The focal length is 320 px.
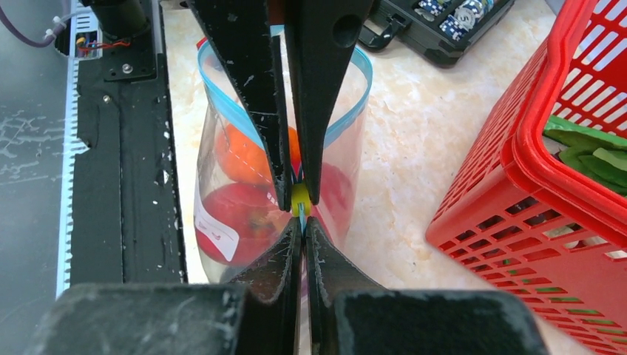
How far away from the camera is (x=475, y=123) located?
47.9cm

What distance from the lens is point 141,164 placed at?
1.322ft

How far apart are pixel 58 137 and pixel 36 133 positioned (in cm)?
2.8

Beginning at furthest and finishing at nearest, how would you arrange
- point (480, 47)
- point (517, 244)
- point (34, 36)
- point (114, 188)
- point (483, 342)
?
point (480, 47) → point (34, 36) → point (114, 188) → point (517, 244) → point (483, 342)

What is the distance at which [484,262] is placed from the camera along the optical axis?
12.89 inches

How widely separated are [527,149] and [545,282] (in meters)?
0.18

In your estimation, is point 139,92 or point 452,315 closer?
point 452,315

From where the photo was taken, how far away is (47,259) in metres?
0.35

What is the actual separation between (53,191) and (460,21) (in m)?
0.61

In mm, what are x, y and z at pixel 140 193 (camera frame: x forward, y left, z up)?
(387, 211, -17)

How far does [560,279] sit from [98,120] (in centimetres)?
53.8

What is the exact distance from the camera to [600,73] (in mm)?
378

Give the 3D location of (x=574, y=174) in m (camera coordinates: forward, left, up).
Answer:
(0.167, -0.138, 0.003)

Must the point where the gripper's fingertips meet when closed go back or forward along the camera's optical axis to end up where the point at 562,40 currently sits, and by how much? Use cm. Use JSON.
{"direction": "forward", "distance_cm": 6.6}

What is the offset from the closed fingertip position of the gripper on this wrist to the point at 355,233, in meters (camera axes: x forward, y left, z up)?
(0.246, -0.055, -0.046)

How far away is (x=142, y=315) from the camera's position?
0.102ft

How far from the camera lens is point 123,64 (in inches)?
17.82

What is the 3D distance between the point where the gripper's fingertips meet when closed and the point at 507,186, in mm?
149

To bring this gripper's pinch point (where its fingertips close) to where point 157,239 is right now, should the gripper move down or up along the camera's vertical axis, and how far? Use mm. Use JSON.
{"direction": "down", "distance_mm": 48}

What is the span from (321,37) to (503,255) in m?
0.29

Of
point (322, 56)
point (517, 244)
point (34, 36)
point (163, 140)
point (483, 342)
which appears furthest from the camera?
point (34, 36)

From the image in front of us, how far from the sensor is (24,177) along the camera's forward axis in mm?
378

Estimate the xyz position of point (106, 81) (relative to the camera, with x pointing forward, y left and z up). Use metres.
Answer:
(0.443, 0.291, 0.137)

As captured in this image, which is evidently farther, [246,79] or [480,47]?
[480,47]

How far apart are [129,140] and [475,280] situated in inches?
18.53

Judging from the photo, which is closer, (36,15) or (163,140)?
(163,140)

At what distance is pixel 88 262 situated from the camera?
1.141 feet
